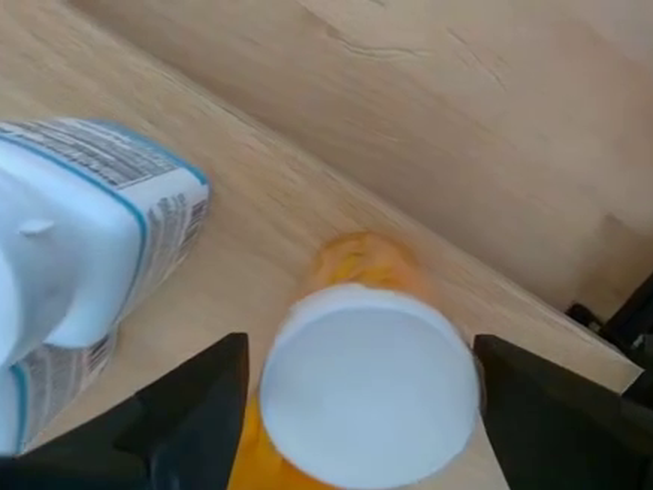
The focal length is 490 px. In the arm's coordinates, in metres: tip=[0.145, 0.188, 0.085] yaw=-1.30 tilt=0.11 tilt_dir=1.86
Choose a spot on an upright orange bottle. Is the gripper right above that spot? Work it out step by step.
Upright orange bottle: pixel (365, 386)
Going straight down, the gripper lands at: (371, 351)
Gap right in the picture ≈ -0.001 m
Gap up in the picture ≈ -0.001 m
Picture right, in the arm's axes = (cos(yaw), sin(yaw)) = (cos(-1.30), sin(-1.30)) = (0.267, -0.964)
Picture up, in the arm's axes = (-sin(yaw), cos(yaw)) = (0.964, 0.267)
Move = gap right × picture right + gap up × picture up = -0.001 × (0.267, -0.964) + (-0.001) × (0.964, 0.267) = (-0.001, 0.001) m
Target = tip + move = (0.145, 0.188) + (-0.001, 0.001) = (0.144, 0.189) m
Length of the move = √((-0.001)² + 0.001²) = 0.001 m
Lined up (within 0.02 m)? 0.001 < 0.02, so yes
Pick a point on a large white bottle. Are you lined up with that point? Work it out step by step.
Large white bottle: pixel (9, 269)
Going straight down, the gripper lands at: (371, 351)
Gap right in the picture ≈ -0.059 m
Gap up in the picture ≈ 0.028 m
Picture right, in the arm's axes = (cos(yaw), sin(yaw)) = (cos(-1.30), sin(-1.30)) = (0.267, -0.964)
Picture up, in the arm's axes = (-sin(yaw), cos(yaw)) = (0.964, 0.267)
Move = gap right × picture right + gap up × picture up = -0.059 × (0.267, -0.964) + 0.028 × (0.964, 0.267) = (0.011, 0.064) m
Target = tip + move = (0.145, 0.188) + (0.011, 0.064) = (0.156, 0.252) m
Length of the move = √(0.011² + 0.064²) = 0.065 m
Lined up (within 0.02 m)? 0.065 ≥ 0.02, so no
